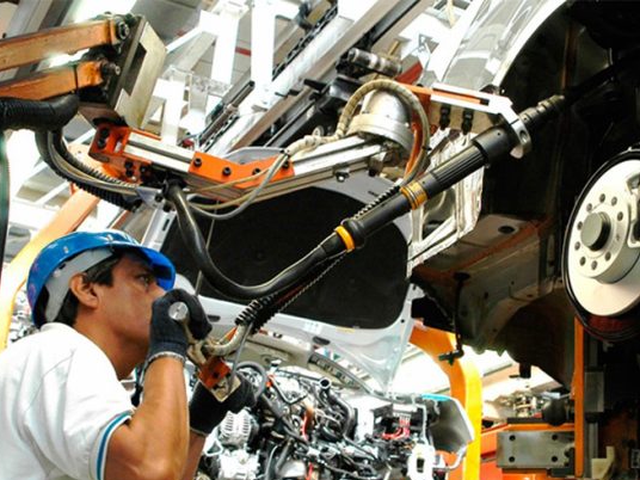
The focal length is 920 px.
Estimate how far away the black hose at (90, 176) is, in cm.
253.3
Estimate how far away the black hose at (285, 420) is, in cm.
560.9
